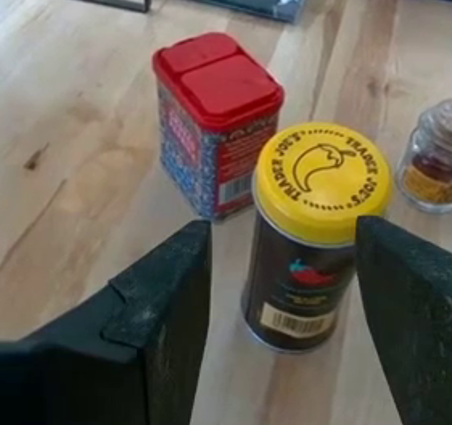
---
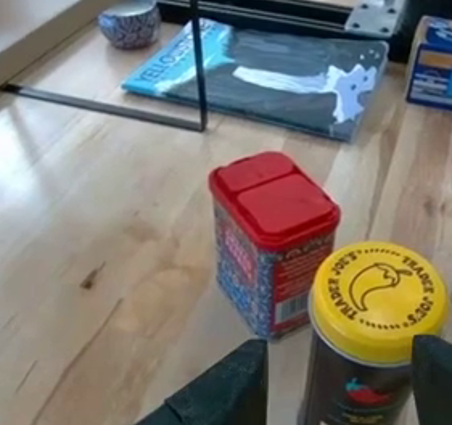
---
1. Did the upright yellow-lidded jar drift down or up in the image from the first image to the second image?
Down.
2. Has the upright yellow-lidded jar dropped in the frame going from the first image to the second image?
Yes.
